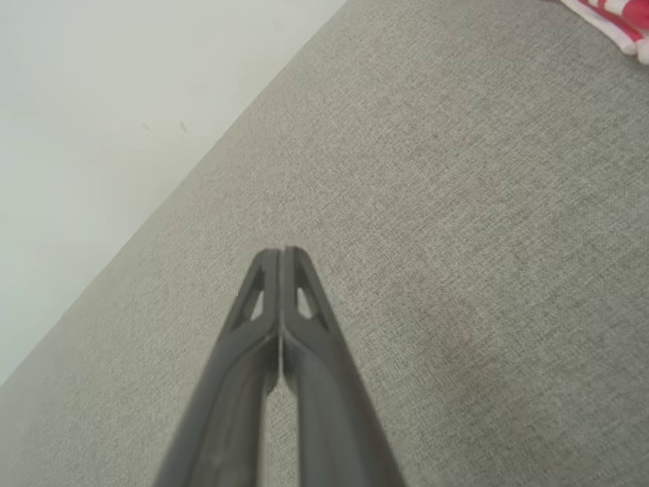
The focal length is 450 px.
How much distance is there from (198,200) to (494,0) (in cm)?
25.3

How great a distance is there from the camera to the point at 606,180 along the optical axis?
153 mm

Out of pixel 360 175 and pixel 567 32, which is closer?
pixel 567 32

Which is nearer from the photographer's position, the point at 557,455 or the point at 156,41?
the point at 557,455

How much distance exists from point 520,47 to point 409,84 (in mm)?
58

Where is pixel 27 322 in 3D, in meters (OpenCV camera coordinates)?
(-0.503, 0.134, 0.720)

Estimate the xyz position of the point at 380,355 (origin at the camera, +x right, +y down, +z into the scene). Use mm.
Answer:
(22, 44, 176)

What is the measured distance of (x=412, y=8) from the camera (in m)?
0.290

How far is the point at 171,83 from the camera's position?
569mm

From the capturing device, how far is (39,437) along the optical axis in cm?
33.7

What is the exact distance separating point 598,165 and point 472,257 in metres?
0.051

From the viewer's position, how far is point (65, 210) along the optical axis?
629mm

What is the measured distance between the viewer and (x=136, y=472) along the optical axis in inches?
9.26

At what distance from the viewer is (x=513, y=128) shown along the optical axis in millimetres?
186

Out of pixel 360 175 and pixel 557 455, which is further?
pixel 360 175

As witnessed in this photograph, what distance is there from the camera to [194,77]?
1.875 feet

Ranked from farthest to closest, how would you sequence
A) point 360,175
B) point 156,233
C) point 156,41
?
point 156,41
point 156,233
point 360,175

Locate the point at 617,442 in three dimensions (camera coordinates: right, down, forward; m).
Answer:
(0.079, 0.053, 0.122)

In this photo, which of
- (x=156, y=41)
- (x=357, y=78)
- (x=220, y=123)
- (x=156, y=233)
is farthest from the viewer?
(x=220, y=123)

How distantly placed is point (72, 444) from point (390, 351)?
254mm

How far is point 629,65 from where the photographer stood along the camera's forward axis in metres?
0.166

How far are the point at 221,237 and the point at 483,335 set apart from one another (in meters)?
0.191

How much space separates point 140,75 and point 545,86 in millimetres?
513
